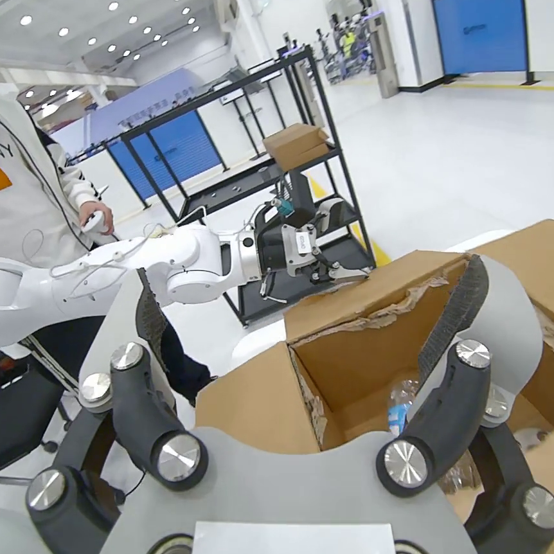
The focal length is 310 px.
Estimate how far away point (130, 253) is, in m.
0.427
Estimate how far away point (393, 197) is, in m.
2.190
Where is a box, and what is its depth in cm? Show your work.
Pixel: (295, 145)
Edges: (272, 155), (324, 132)
Size in pixels = √((324 − 272)² + (155 − 132)²) = 57 px
Physical size ≈ 24.5 cm
Depth = focal length × physical size ÷ size in pixels = 310 × 24.5 ÷ 57 = 133.2 cm
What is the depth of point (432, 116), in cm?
315.5
